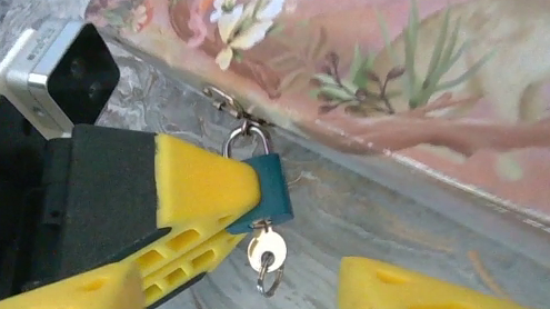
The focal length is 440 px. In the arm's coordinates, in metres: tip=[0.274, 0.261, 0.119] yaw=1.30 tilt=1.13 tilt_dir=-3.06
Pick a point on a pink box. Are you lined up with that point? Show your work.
Pink box: pixel (401, 18)
Going straight down, the gripper lands at: (293, 296)
Gap right in the picture ≈ 0.044 m
Gap up in the picture ≈ 0.065 m
Picture right, in the arm's axes = (cos(yaw), sin(yaw)) = (cos(1.30), sin(1.30)) = (0.267, 0.964)
Picture up, in the arm's axes = (-sin(yaw), cos(yaw)) = (-0.964, 0.267)
Move = gap right × picture right + gap up × picture up = 0.044 × (0.267, 0.964) + 0.065 × (-0.964, 0.267) = (-0.051, 0.060) m
Goal = tip + move = (0.274, 0.261) + (-0.051, 0.060) = (0.223, 0.321) m
Length of the move = √((-0.051)² + 0.060²) = 0.079 m
Lined up (within 0.02 m)? 0.079 ≥ 0.02, so no
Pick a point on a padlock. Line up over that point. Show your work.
Padlock: pixel (270, 188)
Going straight down, the gripper lands at: (293, 296)
Gap right in the picture ≈ -0.020 m
Gap up in the picture ≈ 0.043 m
Picture right, in the arm's axes = (cos(yaw), sin(yaw)) = (cos(1.30), sin(1.30)) = (0.267, 0.964)
Picture up, in the arm's axes = (-sin(yaw), cos(yaw)) = (-0.964, 0.267)
Move = gap right × picture right + gap up × picture up = -0.020 × (0.267, 0.964) + 0.043 × (-0.964, 0.267) = (-0.047, -0.008) m
Goal = tip + move = (0.274, 0.261) + (-0.047, -0.008) = (0.227, 0.253) m
Length of the move = √((-0.047)² + (-0.008)²) = 0.048 m
Lined up already (within 0.02 m)? 0.048 ≥ 0.02, so no
